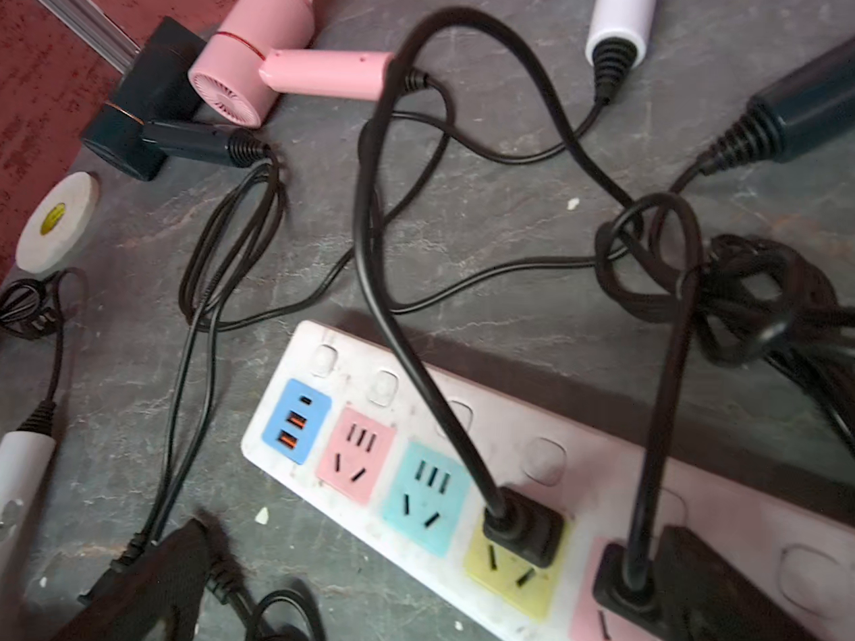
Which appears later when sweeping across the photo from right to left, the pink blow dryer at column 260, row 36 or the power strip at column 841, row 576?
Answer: The pink blow dryer.
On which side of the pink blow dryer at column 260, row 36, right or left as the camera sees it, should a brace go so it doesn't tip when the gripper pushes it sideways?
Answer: Left.
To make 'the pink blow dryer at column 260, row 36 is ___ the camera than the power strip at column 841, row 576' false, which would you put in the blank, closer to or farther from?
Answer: Closer to.
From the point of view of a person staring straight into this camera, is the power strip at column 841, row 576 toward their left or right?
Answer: Left.
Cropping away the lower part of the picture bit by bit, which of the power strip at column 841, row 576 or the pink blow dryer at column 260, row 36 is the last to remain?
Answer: The pink blow dryer.
